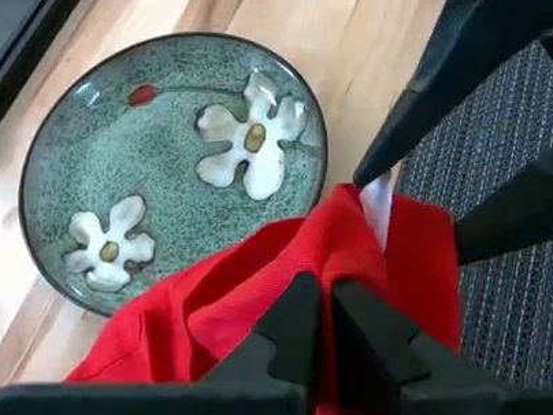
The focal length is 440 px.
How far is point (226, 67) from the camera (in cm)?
32.6
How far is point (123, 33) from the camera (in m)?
0.376
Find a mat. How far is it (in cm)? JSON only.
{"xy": [552, 292], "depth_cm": 25.3}
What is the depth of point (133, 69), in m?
0.335
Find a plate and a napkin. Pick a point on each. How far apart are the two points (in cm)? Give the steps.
Plate: at (136, 169), depth: about 31.2 cm
Napkin: at (249, 292), depth: about 12.9 cm
Gap across the image: about 10.8 cm
Depth gap = 31.2 - 12.9 = 18.3 cm
Total distance = sqrt(gap across the image^2 + depth gap^2) = sqrt(10.8^2 + 18.3^2) = 21.2 cm
